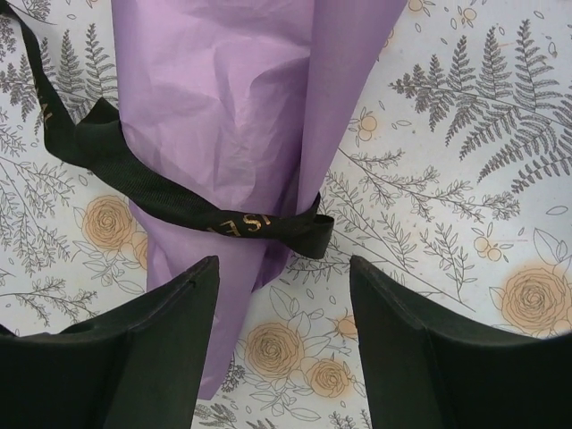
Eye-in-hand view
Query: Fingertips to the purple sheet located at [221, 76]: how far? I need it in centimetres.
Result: 9.2 centimetres
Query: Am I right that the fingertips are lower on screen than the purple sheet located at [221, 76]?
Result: yes
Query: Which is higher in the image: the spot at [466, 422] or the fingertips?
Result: the fingertips
